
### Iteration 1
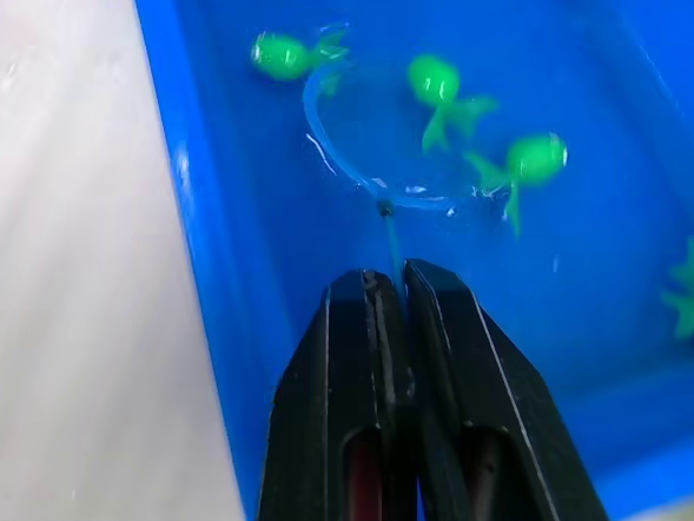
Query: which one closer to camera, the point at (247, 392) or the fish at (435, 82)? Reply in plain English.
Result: The point at (247, 392).
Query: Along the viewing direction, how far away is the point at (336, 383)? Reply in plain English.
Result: That's 6.2 cm.
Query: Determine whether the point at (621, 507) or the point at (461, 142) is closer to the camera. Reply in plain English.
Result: I'd say the point at (621, 507).

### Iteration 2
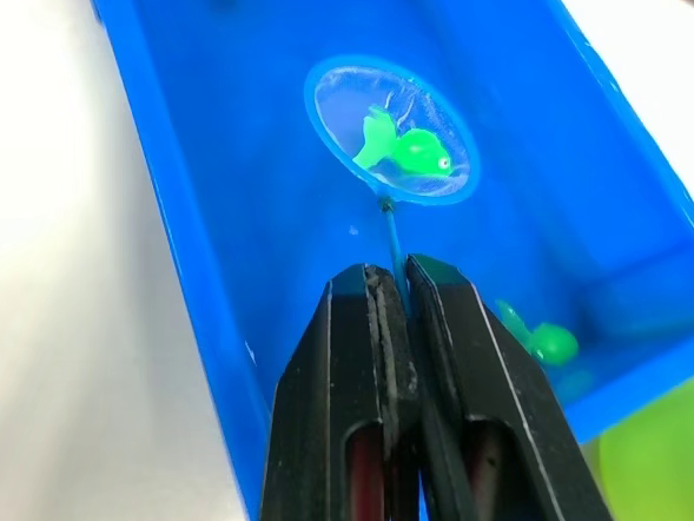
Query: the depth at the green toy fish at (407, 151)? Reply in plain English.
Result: About 17.5 cm from the camera.
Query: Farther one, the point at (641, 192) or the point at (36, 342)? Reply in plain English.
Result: The point at (641, 192), I'd say.
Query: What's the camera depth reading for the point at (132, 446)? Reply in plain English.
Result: It's roughly 15.8 cm from the lens.

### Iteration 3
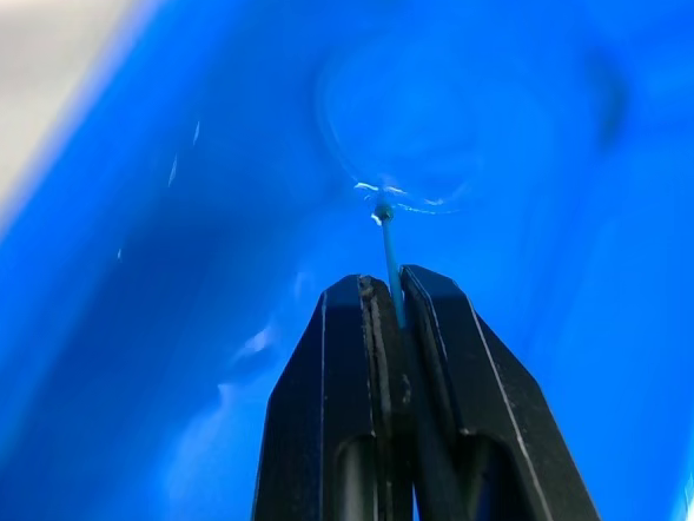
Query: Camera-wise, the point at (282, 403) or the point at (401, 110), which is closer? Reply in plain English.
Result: It's the point at (282, 403).
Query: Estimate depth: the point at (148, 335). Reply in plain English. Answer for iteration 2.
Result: It's 17.1 cm away.
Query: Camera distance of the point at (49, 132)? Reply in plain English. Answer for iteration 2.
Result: Its depth is about 19.1 cm.
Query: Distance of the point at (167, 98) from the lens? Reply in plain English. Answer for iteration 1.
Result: Depth: 10.7 cm.
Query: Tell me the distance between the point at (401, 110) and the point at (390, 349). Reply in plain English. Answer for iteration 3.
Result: 9.9 cm or so.
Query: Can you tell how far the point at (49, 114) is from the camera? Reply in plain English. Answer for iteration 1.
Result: Depth: 19.3 cm.
